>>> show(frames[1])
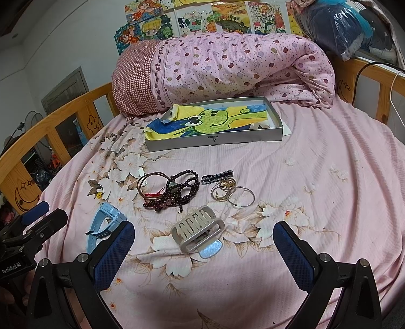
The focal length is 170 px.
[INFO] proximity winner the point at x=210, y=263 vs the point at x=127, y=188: point at x=210, y=263
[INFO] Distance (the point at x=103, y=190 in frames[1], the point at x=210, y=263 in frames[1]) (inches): 11.9
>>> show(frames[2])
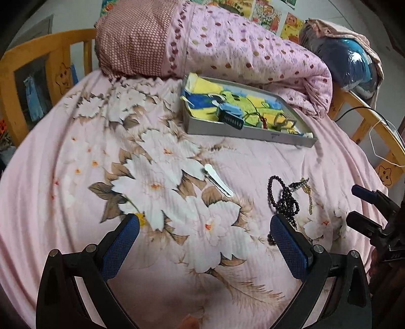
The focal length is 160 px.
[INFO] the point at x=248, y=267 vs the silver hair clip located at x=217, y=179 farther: silver hair clip located at x=217, y=179
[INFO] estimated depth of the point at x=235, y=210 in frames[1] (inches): 9.1
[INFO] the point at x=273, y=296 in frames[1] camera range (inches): 4.8
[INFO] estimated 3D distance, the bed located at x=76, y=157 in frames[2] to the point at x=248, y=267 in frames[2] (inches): 10.7
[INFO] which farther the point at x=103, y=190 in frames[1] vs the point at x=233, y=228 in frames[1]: point at x=103, y=190 in frames[1]
